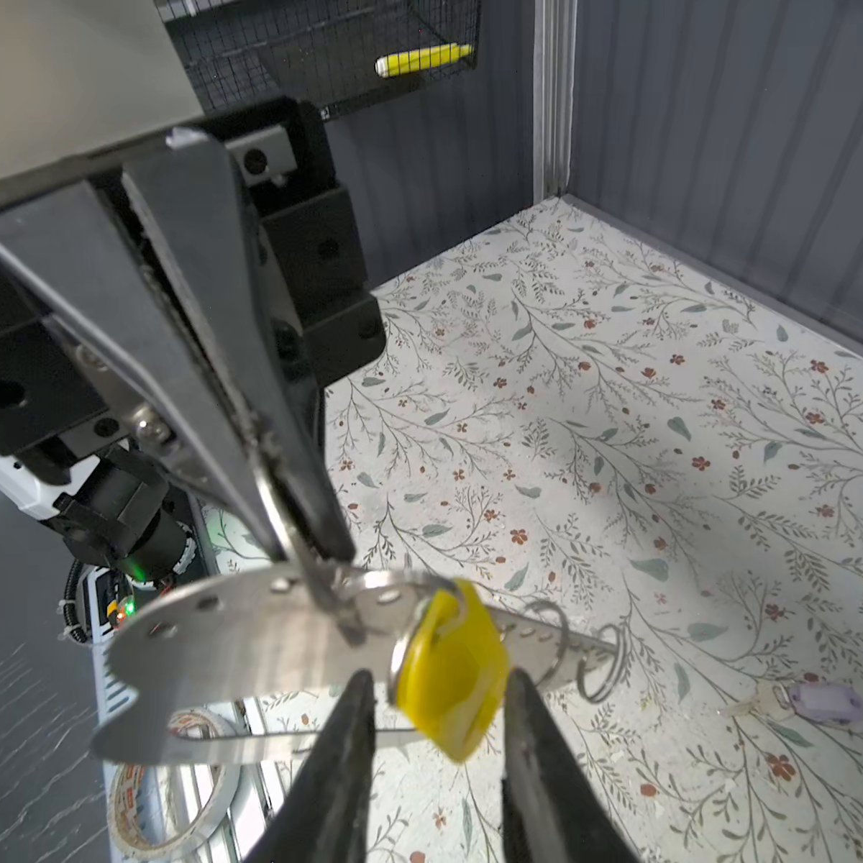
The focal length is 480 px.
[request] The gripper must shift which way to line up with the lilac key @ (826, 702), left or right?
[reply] right
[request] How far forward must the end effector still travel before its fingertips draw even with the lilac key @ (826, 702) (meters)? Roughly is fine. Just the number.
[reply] 0.17
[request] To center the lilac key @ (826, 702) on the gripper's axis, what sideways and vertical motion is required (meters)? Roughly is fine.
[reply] 0.28 right, 0.24 down
